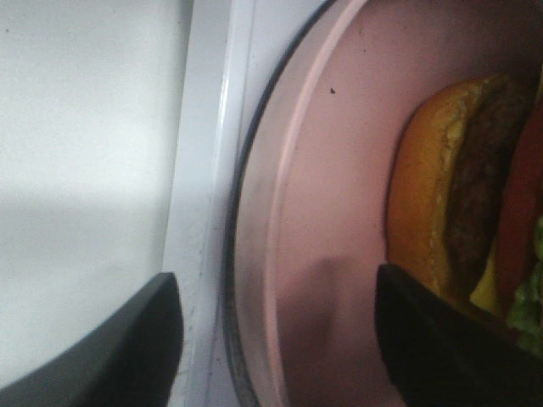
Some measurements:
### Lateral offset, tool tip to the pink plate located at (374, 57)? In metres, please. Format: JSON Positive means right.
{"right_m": 0.038}

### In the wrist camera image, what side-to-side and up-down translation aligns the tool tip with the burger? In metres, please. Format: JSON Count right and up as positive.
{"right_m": 0.065, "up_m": 0.015}

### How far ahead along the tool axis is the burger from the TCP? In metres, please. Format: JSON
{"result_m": 0.029}

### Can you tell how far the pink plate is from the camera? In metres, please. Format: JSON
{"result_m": 0.153}

